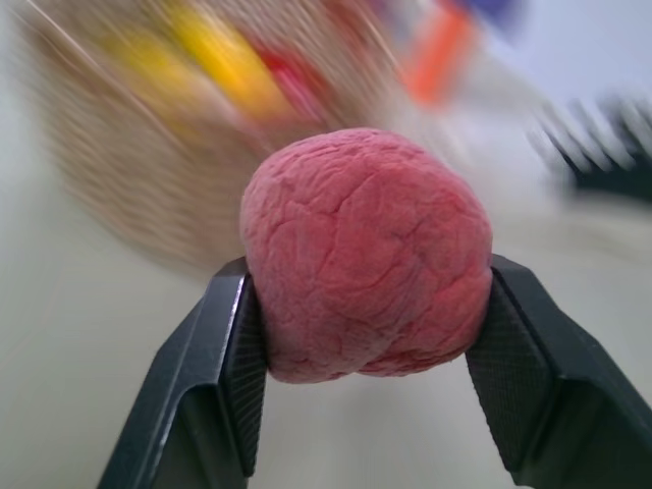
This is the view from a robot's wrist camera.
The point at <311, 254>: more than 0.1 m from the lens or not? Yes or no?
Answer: no
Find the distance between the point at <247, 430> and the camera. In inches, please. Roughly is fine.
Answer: ~3 in
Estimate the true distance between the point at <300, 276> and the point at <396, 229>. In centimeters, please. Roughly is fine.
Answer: ~2 cm
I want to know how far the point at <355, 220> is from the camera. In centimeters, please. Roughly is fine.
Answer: ~7 cm
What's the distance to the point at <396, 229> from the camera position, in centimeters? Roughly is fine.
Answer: ~7 cm
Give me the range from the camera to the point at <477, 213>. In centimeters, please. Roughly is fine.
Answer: ~7 cm
